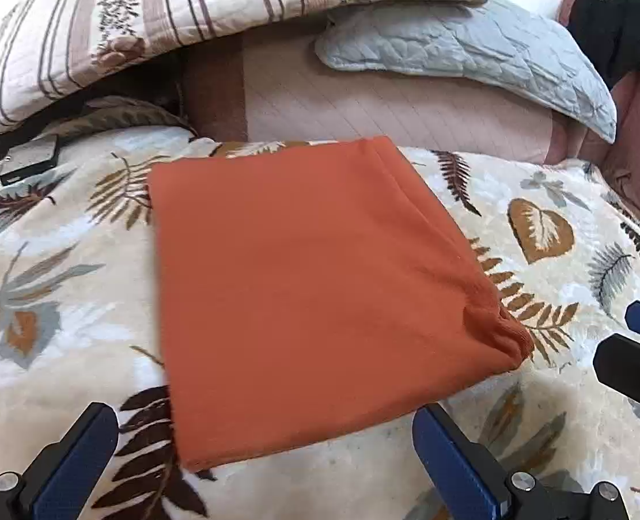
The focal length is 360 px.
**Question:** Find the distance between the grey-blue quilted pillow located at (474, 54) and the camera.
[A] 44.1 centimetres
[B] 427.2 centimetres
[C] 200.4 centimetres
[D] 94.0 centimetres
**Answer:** [A]

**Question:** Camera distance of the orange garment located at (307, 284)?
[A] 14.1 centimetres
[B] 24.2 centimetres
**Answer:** [B]

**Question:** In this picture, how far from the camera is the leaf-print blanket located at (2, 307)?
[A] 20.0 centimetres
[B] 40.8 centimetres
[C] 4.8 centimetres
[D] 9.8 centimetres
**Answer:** [A]

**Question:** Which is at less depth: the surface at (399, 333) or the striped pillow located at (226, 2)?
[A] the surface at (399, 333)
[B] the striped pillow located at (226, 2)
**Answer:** [A]

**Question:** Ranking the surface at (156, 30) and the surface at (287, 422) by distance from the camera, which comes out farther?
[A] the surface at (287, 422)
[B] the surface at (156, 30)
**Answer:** [B]

